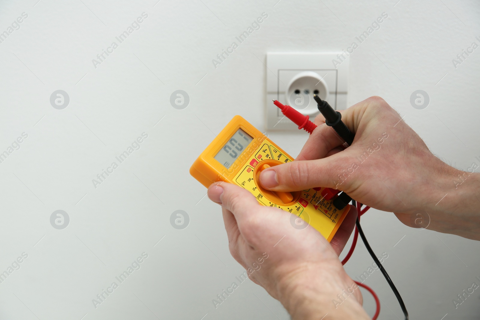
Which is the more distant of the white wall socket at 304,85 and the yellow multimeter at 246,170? The white wall socket is farther.
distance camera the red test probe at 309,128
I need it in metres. Its depth is about 0.265 m.
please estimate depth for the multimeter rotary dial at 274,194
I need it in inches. 10.0 in or so.
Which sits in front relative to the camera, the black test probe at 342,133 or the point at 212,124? The black test probe at 342,133, it seems.
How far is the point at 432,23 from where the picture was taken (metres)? Roughly 0.295 m from the viewpoint.
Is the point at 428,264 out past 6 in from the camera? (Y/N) Y
